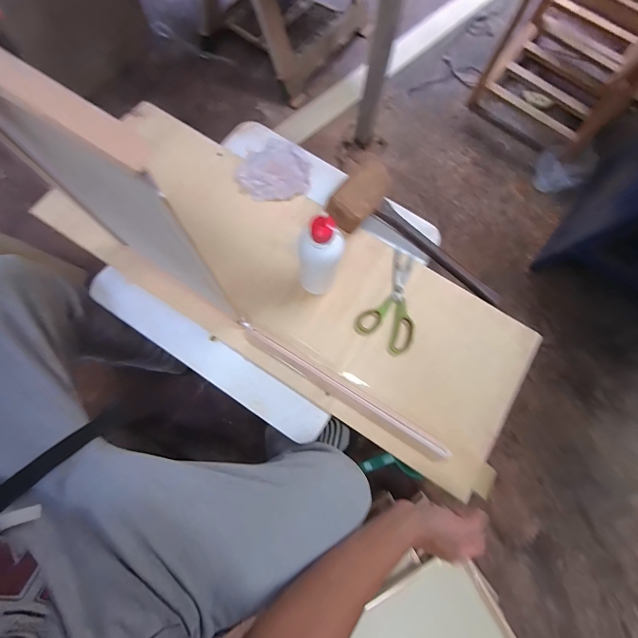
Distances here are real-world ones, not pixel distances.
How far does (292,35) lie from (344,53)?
273 millimetres

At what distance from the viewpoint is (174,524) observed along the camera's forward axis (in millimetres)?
401

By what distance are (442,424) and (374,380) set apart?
0.134 metres

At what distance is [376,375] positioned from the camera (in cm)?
57.6

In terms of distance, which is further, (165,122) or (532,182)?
(532,182)

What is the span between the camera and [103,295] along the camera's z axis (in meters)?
0.609

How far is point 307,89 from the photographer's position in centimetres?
131.3

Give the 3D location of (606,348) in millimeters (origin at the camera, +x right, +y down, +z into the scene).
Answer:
(910, 94, 1027)

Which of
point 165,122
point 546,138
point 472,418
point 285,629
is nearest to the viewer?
point 285,629

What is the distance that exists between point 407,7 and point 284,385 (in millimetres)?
2258

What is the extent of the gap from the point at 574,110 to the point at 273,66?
1.237 m

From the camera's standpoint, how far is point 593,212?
1.038m

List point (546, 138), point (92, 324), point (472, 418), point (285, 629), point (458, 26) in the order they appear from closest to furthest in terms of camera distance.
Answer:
1. point (285, 629)
2. point (472, 418)
3. point (92, 324)
4. point (546, 138)
5. point (458, 26)

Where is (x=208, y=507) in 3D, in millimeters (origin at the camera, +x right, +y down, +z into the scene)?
(-141, 240, 412)

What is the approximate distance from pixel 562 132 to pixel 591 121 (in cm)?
8.9

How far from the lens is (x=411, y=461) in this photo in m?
0.525

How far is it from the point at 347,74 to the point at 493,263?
39.73 inches

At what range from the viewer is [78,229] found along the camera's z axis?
626 millimetres

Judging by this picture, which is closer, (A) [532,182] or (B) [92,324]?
(B) [92,324]

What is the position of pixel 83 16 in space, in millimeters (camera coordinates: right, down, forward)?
(-882, -1134, 1215)

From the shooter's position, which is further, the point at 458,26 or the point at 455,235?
the point at 458,26

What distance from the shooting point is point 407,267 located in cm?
63.3

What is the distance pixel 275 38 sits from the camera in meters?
1.174
